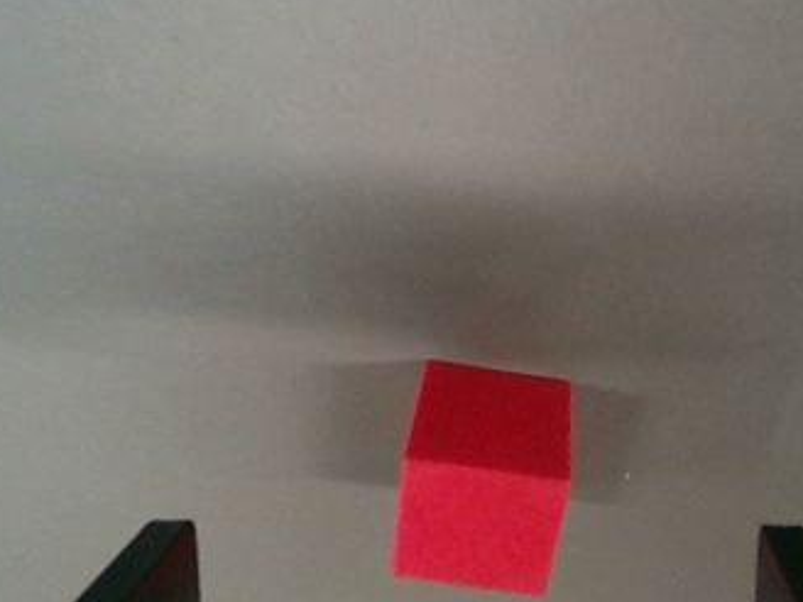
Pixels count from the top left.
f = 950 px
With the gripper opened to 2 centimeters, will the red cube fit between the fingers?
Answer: No
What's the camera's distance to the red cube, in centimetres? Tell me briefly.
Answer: Measured from the camera, the red cube is 19.3 centimeters away.
